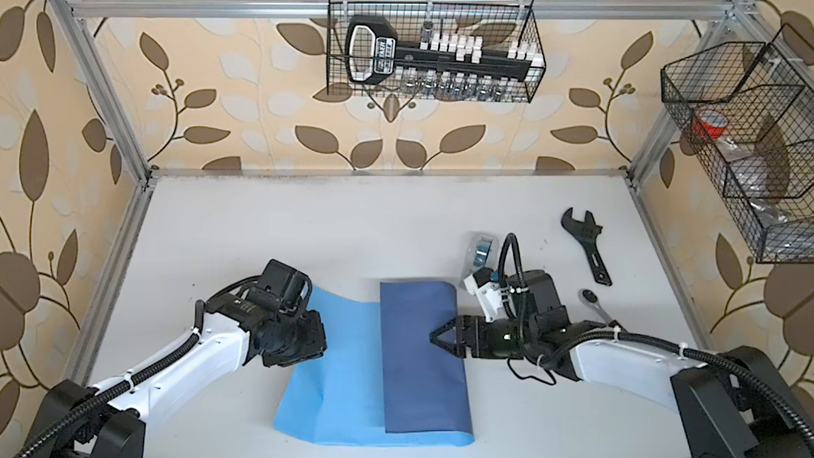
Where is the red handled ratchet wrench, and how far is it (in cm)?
(588, 296), 100.2 cm
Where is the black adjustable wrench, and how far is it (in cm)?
(586, 230), 111.0 cm
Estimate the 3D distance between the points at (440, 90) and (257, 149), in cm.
49.2
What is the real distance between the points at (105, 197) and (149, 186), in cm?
18.3
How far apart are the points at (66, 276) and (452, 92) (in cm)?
78.4
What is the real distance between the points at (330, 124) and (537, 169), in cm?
51.3
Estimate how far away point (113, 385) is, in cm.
46.2
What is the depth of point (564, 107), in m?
1.115
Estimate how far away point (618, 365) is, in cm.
58.8
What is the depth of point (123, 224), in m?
1.206
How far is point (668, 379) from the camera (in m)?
0.491
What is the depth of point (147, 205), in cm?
118.6
